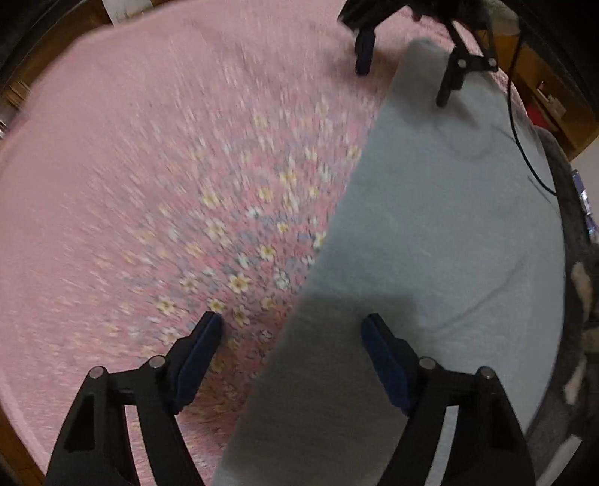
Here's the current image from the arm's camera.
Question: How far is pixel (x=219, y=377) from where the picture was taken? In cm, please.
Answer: About 12.9 centimeters

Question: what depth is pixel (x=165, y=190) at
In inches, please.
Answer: About 6.3 inches

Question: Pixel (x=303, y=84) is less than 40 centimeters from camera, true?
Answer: Yes

